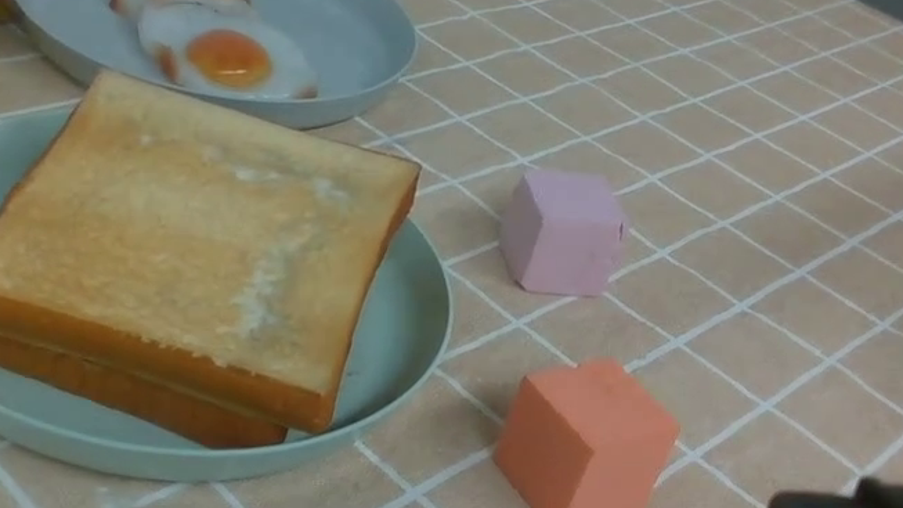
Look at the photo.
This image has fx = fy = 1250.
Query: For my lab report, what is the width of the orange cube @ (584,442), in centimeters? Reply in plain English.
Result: The estimated width of the orange cube @ (584,442) is 5.4cm.
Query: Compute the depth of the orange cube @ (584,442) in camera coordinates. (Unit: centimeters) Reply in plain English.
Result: The orange cube @ (584,442) is at a depth of 34.6cm.
